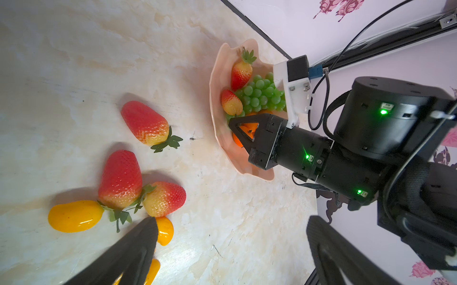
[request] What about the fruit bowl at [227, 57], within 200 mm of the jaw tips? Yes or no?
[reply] No
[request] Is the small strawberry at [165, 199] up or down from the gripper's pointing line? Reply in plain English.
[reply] It's down in the gripper's frame.
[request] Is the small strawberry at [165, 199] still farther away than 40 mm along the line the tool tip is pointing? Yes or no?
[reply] Yes
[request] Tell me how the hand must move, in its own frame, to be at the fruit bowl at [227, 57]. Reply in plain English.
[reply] It's 4 mm left, 78 mm up and 245 mm forward.
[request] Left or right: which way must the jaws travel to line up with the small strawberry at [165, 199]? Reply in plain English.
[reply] Hmm, left.
